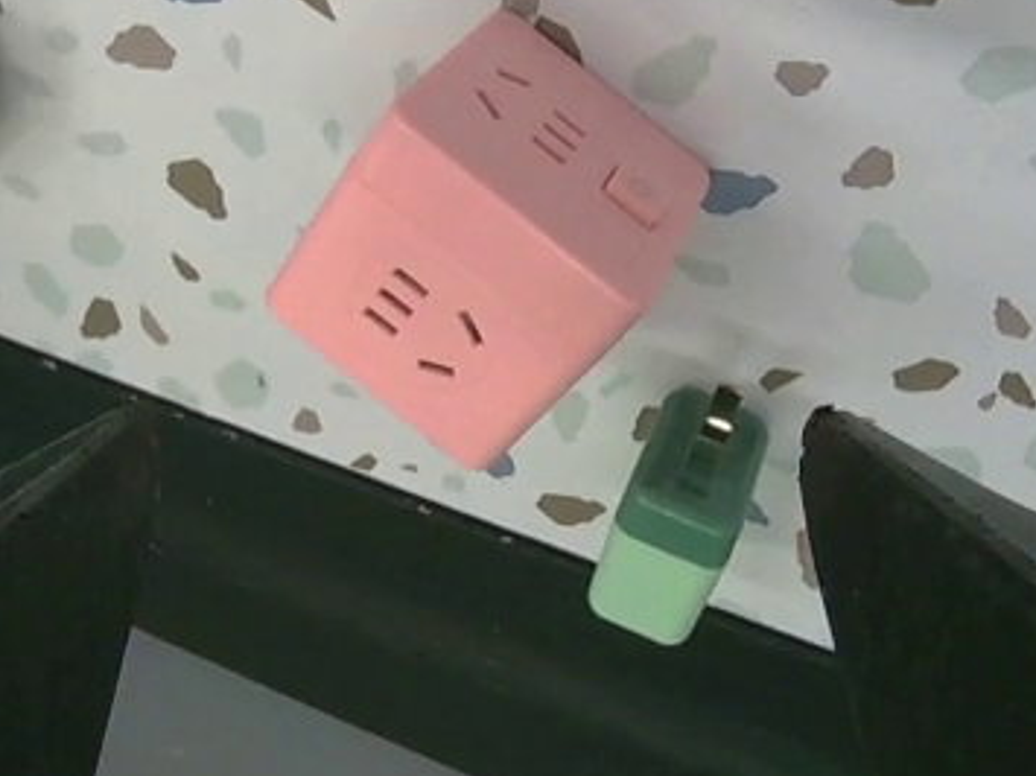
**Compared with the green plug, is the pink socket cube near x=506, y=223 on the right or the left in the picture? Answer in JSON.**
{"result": "left"}

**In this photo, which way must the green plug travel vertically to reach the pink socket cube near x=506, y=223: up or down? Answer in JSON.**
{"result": "up"}

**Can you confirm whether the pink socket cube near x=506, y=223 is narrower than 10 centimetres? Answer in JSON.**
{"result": true}

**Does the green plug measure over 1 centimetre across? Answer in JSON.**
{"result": true}

